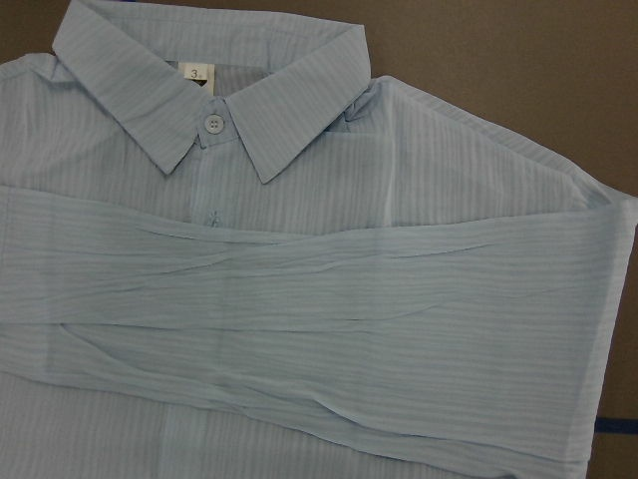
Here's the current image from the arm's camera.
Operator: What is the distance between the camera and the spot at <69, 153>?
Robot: About 0.310 m.
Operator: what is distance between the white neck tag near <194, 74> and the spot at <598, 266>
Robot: About 0.297 m.
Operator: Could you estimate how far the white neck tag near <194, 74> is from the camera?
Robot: About 0.316 m.
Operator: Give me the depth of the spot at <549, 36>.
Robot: About 0.323 m.
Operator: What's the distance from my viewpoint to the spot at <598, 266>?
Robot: About 0.296 m.
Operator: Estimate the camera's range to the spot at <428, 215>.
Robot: About 0.312 m.
